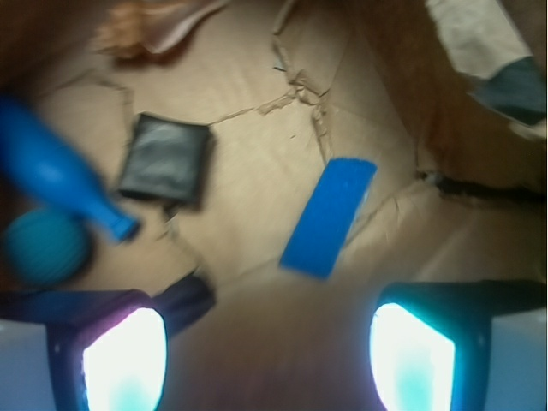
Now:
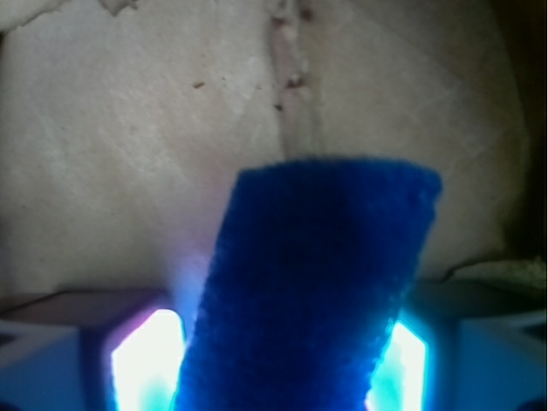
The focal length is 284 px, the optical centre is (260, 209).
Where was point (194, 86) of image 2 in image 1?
[295, 137]
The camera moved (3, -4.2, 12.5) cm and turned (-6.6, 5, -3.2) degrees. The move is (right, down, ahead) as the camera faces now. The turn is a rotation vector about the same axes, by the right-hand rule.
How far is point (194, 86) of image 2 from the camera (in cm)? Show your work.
Same point in image 1: (295, 137)
Lens distortion: small
Corrected for the turn = (295, 137) rotated by (6.6, -5, 3.2) degrees = (276, 103)
Disparity in x = 276 - 194 = 82 px
Pixels from centre = 276 - 260 = 16 px
Depth = (focal length · move right - pixels from centre · move ahead) / disparity = (284 · 3 - 16 · 12.5) / 82 = (852 - 200) / 82 = 652 / 82 = 8.0 cm
